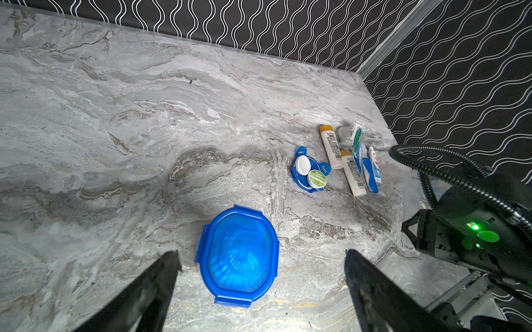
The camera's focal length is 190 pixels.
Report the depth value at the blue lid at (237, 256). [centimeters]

roughly 18.5 cm

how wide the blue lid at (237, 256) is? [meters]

roughly 0.083 m

